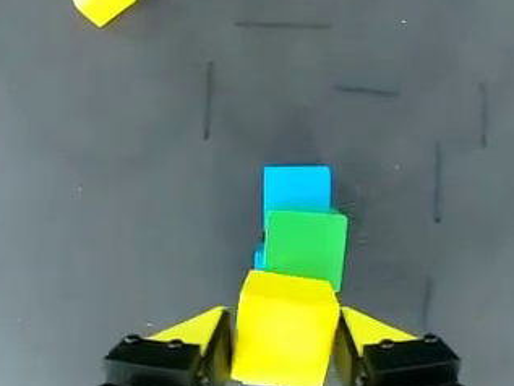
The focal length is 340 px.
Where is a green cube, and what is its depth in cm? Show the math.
Location: (304, 239)
Edges: (265, 243), (343, 252)
Apparent span = √((343 - 265)² + (252 - 243)²) = 79 px
True span ≈ 2.9 cm
Depth = focal length × true span / apparent span = 340 × 2.9 / 79 = 12.5 cm
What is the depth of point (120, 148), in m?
0.18
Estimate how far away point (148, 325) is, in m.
0.18
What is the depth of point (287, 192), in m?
0.15
